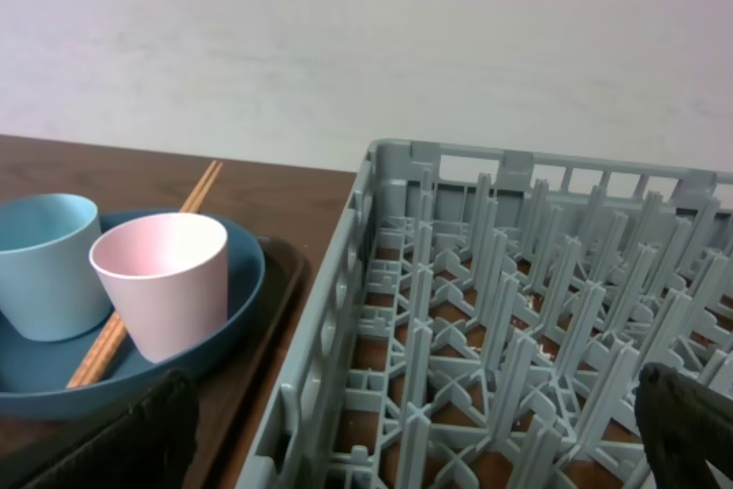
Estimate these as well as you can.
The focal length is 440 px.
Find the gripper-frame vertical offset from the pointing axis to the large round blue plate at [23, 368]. down: 12 cm
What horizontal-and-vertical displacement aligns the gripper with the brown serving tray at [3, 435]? left: 23 cm, down: 13 cm
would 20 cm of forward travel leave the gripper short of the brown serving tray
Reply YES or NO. NO
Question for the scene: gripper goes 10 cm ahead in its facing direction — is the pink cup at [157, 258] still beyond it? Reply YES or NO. YES
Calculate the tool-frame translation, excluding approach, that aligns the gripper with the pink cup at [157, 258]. left: 17 cm, down: 6 cm
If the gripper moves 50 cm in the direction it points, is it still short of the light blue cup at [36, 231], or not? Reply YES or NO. NO
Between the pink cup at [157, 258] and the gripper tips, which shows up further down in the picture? the gripper tips
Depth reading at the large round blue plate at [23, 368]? 29 cm
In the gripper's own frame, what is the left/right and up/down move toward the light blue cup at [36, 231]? left: 26 cm, down: 5 cm
